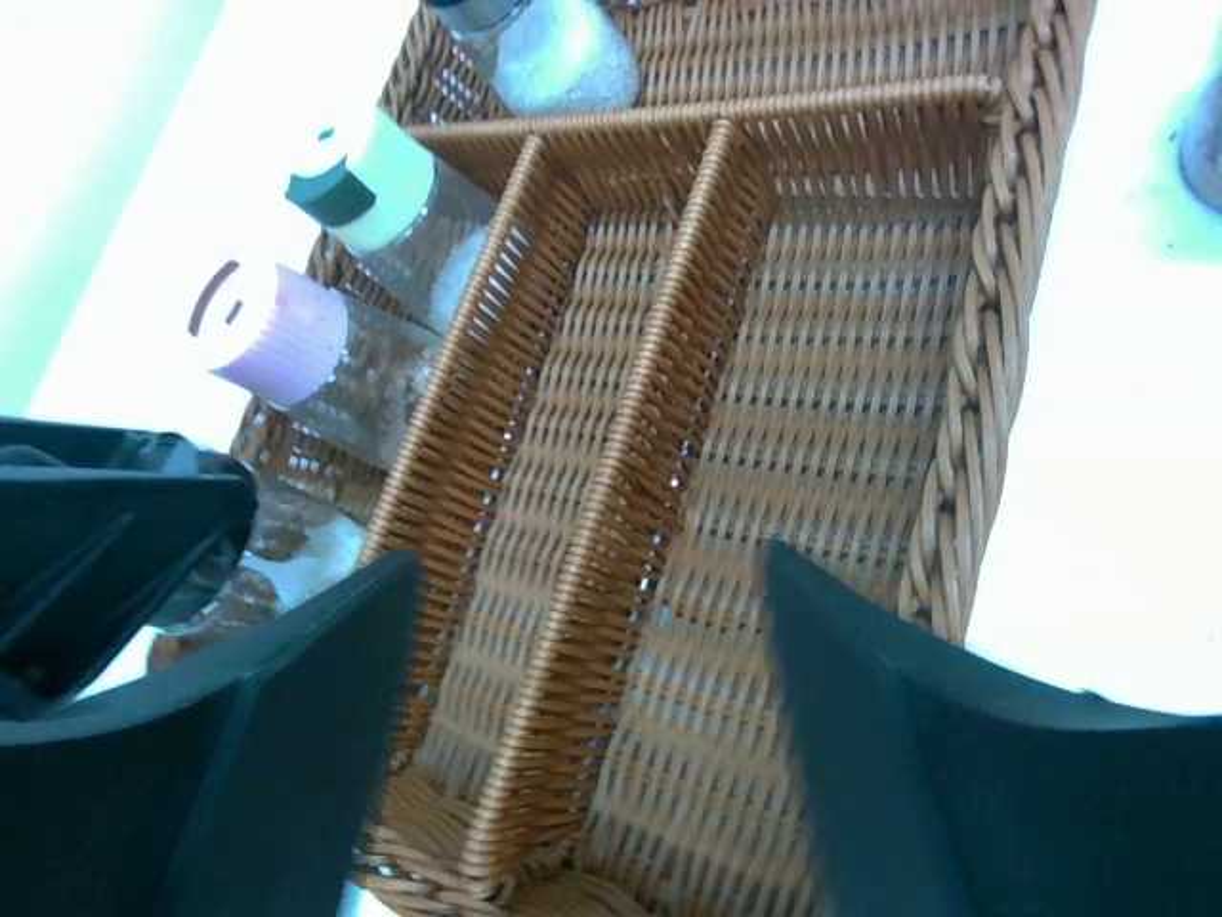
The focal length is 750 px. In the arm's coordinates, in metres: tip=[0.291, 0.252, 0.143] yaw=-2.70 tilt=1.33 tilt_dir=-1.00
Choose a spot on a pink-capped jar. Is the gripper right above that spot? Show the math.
Pink-capped jar: pixel (340, 363)
Going straight down, the gripper lands at: (767, 651)
Error right in the picture ≈ -0.123 m
Error up in the picture ≈ 0.101 m
Picture right, in the arm's axes = (cos(yaw), sin(yaw)) = (cos(-2.70), sin(-2.70)) = (-0.904, -0.427)
Picture up, in the arm's axes = (-sin(yaw), cos(yaw)) = (0.427, -0.904)
Move = error right · picture right + error up · picture up = -0.123 · (-0.904, -0.427) + 0.101 · (0.427, -0.904) = (0.154, -0.039) m
Goal = tip + move = (0.291, 0.252) + (0.154, -0.039) = (0.445, 0.213) m
Length of the move = √(0.154² + (-0.039)²) = 0.159 m
Lined up (within 0.02 m)? 0.159 ≥ 0.02, so no
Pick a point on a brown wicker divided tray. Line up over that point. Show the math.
Brown wicker divided tray: pixel (739, 329)
Going straight down, the gripper lands at: (767, 651)
Error right in the picture ≈ 0.003 m
Error up in the picture ≈ 0.117 m
Picture right, in the arm's axes = (cos(yaw), sin(yaw)) = (cos(-2.70), sin(-2.70)) = (-0.904, -0.427)
Picture up, in the arm's axes = (-sin(yaw), cos(yaw)) = (0.427, -0.904)
Move = error right · picture right + error up · picture up = 0.003 · (-0.904, -0.427) + 0.117 · (0.427, -0.904) = (0.047, -0.107) m
Goal = tip + move = (0.291, 0.252) + (0.047, -0.107) = (0.338, 0.145) m
Length of the move = √(0.047² + (-0.107)²) = 0.117 m
Lined up to begin with (within 0.02 m)? 0.117 ≥ 0.02, so no
